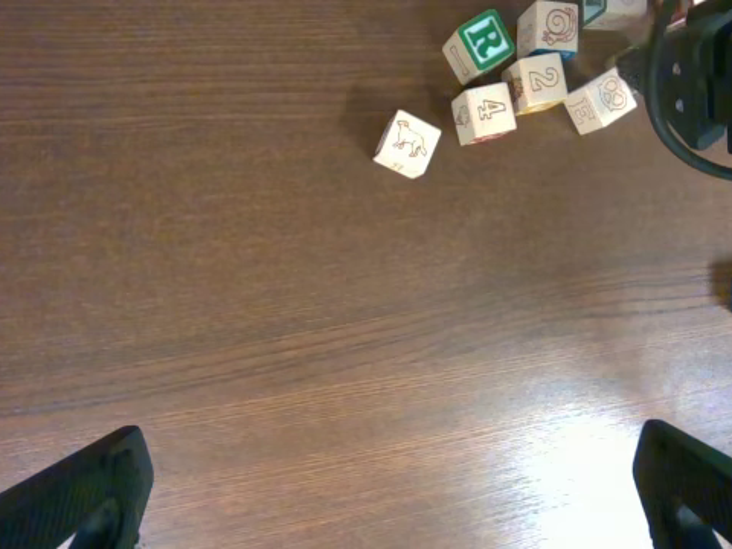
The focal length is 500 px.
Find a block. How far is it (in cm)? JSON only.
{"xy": [478, 48], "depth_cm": 30.8}
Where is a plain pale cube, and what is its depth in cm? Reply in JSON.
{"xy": [406, 147], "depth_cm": 30.3}
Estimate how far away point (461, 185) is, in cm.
34.4
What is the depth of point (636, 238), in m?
0.375
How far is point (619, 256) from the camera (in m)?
0.372
